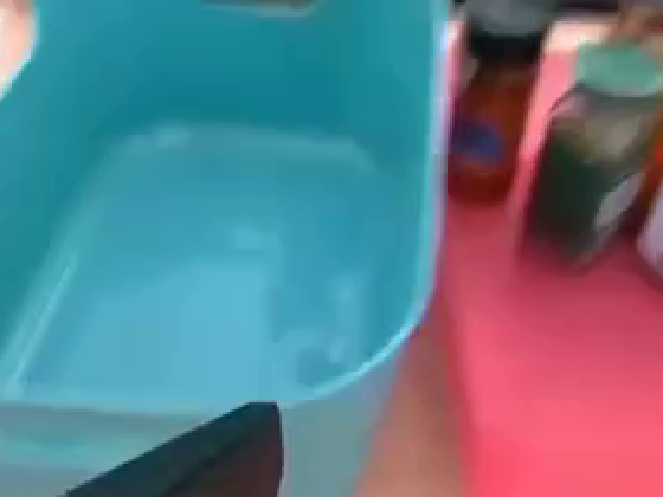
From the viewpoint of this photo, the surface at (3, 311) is 34.7 centimeters away.
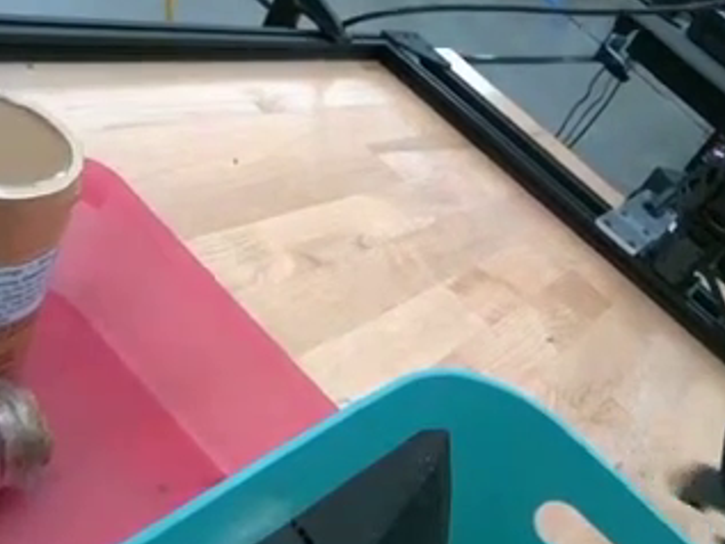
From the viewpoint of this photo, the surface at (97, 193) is 35.2 centimeters away.
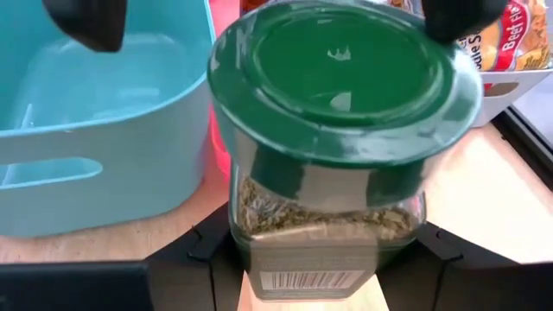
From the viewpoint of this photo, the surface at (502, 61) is 22.8 centimeters away.
